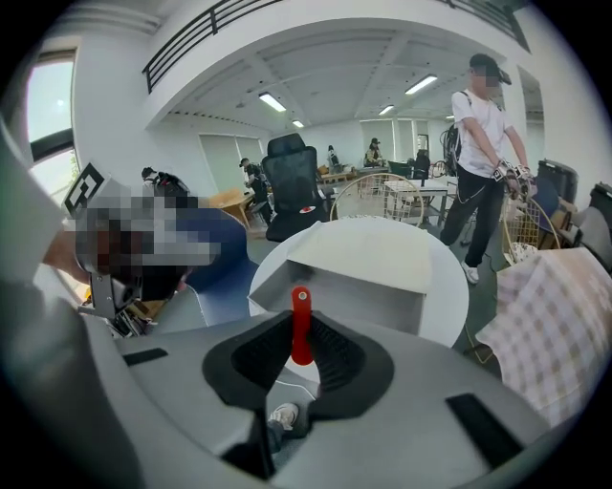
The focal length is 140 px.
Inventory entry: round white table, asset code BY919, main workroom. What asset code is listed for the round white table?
BY919
Which is nearer to the camera, would you say: point (270,228) or the spot at (300,320)? Format: JSON
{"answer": "spot at (300,320)"}
Depth of point (182,310) from the viewer, in cm? Format: JSON
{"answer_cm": 117}
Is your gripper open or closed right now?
Nearly closed, holding a red object.
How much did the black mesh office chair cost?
I can't tell the chair's price from a photo.
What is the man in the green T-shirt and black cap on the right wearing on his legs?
Dark trousers, but his T-shirt is white, not green.
